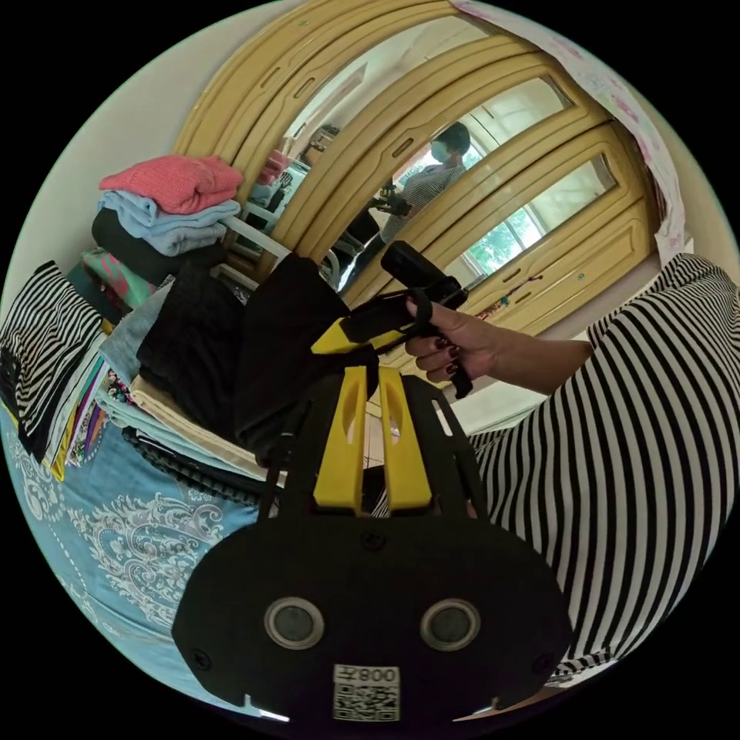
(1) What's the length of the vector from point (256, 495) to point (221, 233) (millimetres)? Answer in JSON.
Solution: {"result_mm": 893}
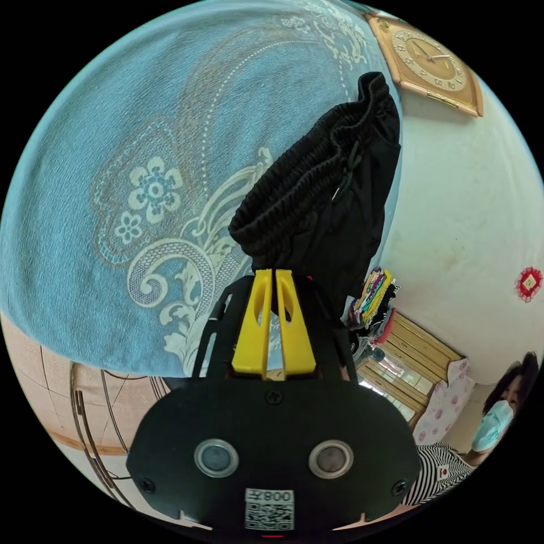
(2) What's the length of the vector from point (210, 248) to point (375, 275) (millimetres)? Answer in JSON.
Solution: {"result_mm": 1240}
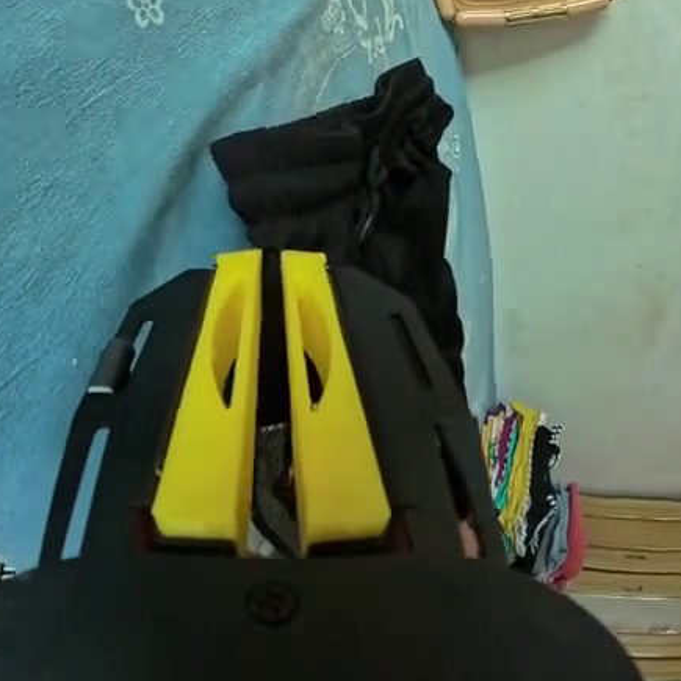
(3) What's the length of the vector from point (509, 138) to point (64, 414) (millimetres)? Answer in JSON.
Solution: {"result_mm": 1102}
